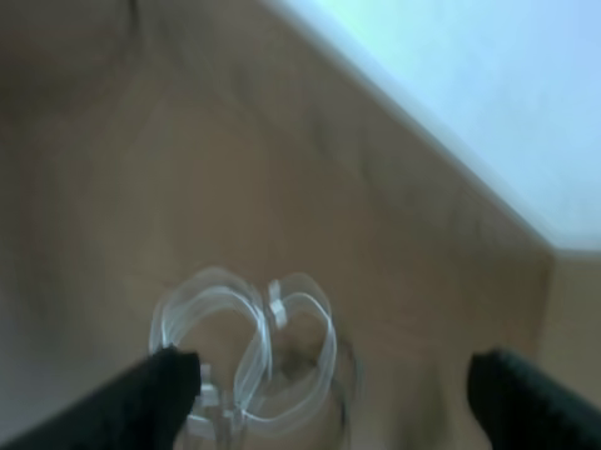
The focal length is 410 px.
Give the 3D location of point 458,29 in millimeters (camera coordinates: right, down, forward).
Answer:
(147, -181, 363)

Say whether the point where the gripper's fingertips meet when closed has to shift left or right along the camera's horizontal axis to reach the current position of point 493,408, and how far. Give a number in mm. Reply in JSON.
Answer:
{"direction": "right", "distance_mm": 35}

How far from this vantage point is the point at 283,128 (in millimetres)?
449

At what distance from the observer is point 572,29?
33.8 cm

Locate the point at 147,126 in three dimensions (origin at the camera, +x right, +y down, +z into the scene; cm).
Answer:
(-13.1, -8.5, 36.1)

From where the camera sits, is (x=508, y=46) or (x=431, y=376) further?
(x=431, y=376)

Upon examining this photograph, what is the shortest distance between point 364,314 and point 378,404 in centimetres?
13.8

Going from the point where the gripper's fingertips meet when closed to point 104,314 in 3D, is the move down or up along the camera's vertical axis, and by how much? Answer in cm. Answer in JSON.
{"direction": "down", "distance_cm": 3.9}

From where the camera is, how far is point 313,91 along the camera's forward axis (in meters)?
0.475

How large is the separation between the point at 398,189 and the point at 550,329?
0.716m

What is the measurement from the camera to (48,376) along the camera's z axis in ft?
1.048

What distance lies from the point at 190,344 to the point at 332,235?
0.674 ft

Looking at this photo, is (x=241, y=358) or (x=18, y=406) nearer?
(x=18, y=406)

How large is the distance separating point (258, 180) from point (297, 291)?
13.5cm

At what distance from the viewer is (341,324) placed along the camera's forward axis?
51.4cm

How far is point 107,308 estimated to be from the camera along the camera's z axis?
34.5cm

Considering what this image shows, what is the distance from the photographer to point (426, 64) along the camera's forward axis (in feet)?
1.387

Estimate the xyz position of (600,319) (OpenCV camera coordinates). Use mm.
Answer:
(721, 227, 910)

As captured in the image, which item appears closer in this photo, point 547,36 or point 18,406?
point 18,406

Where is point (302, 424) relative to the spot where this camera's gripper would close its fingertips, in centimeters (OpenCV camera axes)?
(-0.4, 20.1, 38.2)

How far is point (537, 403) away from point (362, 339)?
1.608 feet

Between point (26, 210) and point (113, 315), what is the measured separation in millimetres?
103

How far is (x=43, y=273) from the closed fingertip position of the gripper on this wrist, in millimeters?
297

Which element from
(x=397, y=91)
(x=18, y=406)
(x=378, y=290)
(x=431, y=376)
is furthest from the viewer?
(x=431, y=376)

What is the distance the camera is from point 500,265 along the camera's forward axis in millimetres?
802

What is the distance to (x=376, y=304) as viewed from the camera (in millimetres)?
556

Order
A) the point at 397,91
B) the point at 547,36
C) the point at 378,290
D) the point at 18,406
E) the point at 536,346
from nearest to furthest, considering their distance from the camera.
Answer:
1. the point at 18,406
2. the point at 547,36
3. the point at 397,91
4. the point at 378,290
5. the point at 536,346
